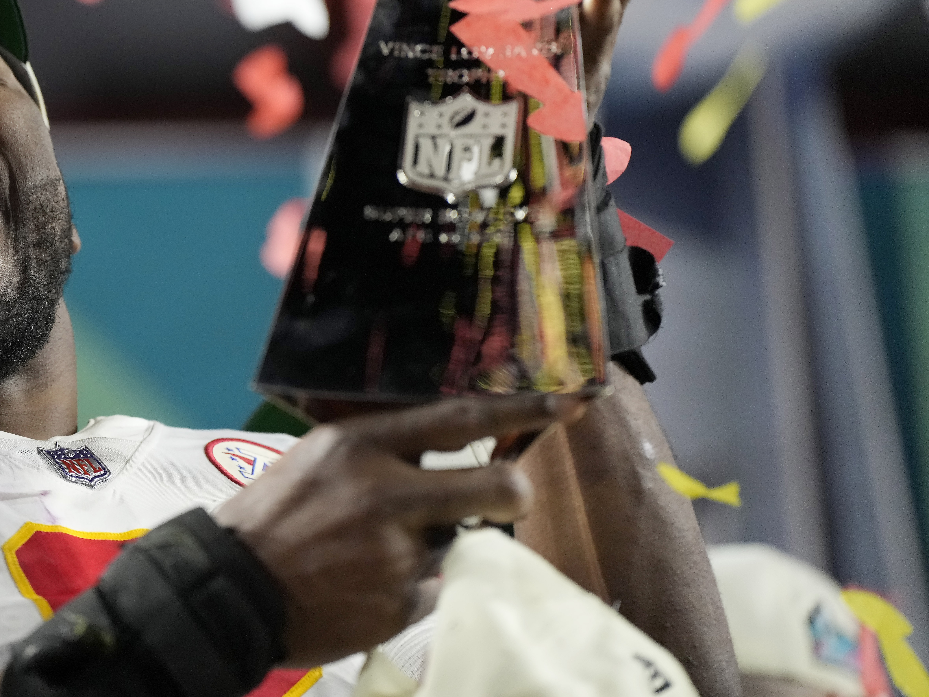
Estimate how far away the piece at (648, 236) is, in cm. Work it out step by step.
Edge pixels: (617, 212), (672, 245)
Real span ≈ 3.5 cm
Apparent span = √((672 − 617)² + (245 − 212)²) = 64 px
Focal length ≈ 8750 px
Distance = focal length × real span ÷ apparent span = 8750 × 3.5 ÷ 64 = 478.5 cm
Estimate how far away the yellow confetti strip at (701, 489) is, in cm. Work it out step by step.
Edge pixels: (658, 474), (740, 495)
Real span ≈ 4.3 cm
Apparent span = √((740 − 658)² + (495 − 474)²) = 85 px
Distance = focal length × real span ÷ apparent span = 8750 × 4.3 ÷ 85 = 442.6 cm
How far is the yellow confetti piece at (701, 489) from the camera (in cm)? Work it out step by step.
Edge pixels: (659, 476), (741, 497)
Real span ≈ 4.3 cm
Apparent span = √((741 − 659)² + (497 − 476)²) = 85 px
Distance = focal length × real span ÷ apparent span = 8750 × 4.3 ÷ 85 = 442.6 cm
